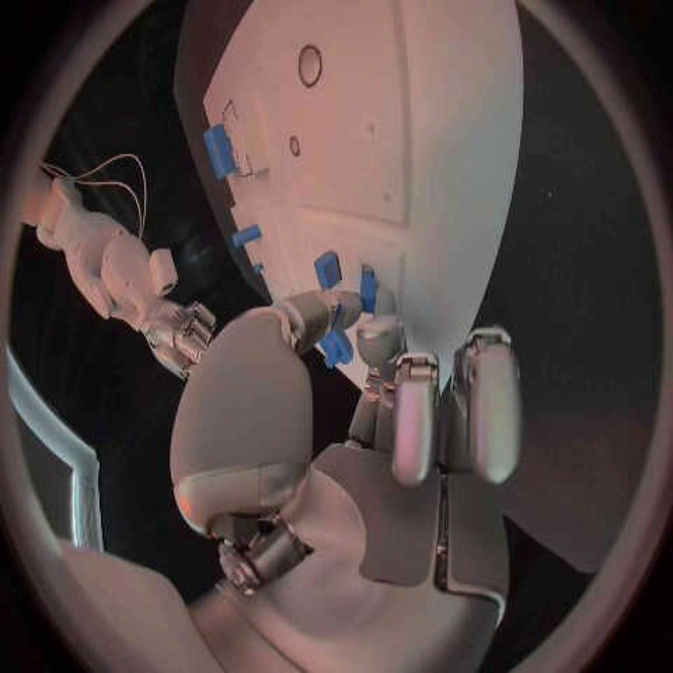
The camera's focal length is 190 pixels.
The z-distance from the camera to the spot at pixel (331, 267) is 6.1 inches.
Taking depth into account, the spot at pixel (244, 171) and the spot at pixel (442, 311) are 8.7 inches apart.
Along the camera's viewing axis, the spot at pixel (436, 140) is 2.4 inches out.
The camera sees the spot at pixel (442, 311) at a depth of 4.5 inches.
